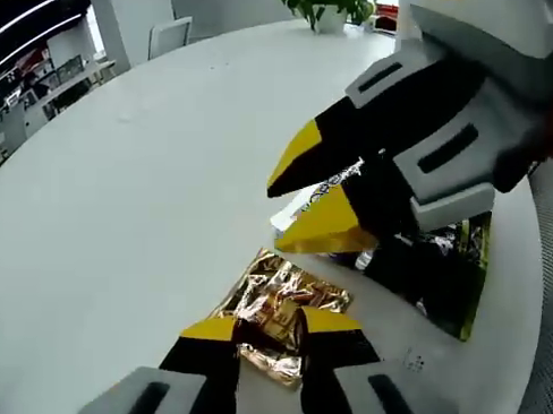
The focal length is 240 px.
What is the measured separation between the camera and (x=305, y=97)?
0.304 metres

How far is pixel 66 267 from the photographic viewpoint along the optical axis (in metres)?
0.149

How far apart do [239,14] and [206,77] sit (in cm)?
270.1

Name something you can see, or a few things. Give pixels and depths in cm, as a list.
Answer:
- dark green-edged packet [437,270]: 12.7 cm
- crinkled gold foil sachet [279,299]: 13.1 cm

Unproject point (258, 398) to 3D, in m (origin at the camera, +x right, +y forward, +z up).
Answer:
(-0.007, 0.094, -0.099)

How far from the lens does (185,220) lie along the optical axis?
177 millimetres

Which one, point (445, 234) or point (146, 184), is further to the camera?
point (146, 184)

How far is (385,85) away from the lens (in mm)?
94

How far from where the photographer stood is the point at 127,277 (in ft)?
0.476

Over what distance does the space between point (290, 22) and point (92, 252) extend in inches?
61.01

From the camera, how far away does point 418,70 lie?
3.13 inches

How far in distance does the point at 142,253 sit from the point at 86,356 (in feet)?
0.311

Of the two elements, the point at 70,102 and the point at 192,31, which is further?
the point at 192,31

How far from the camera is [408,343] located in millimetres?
105

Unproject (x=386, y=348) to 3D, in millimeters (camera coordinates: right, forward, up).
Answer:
(62, 105, -78)

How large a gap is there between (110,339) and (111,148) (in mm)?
265

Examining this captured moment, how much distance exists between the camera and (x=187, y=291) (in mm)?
139

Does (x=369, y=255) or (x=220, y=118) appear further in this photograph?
(x=220, y=118)
